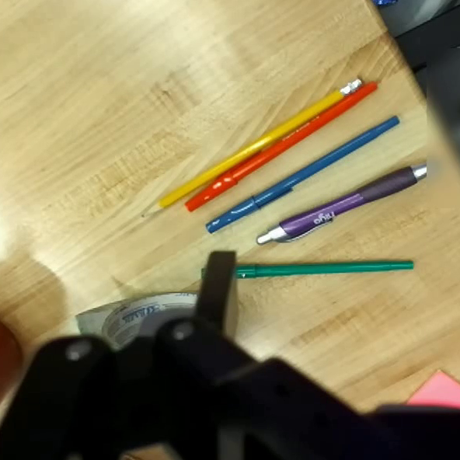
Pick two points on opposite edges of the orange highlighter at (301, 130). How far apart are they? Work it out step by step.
Actual size ≈ 15.2 cm
Edges: (186, 207), (374, 82)
Apparent size = √((374 - 186)² + (207 - 82)²) = 226 px
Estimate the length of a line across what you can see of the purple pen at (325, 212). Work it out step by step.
Actual size ≈ 12.7 cm
Edges: (257, 243), (426, 168)
Apparent size = √((426 - 257)² + (243 - 168)²) = 185 px
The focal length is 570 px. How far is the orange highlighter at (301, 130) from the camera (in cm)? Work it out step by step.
Depth = focal length × actual size / apparent size = 570 × 15.2 / 226 = 38.3 cm
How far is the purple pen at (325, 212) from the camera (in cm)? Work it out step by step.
Depth = focal length × actual size / apparent size = 570 × 12.7 / 185 = 39.1 cm
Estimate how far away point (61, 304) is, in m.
0.423
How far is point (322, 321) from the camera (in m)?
0.431
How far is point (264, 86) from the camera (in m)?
0.376
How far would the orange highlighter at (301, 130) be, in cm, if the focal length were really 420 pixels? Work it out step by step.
Depth = focal length × actual size / apparent size = 420 × 15.2 / 226 = 28.2 cm
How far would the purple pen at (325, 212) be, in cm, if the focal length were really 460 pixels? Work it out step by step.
Depth = focal length × actual size / apparent size = 460 × 12.7 / 185 = 31.6 cm
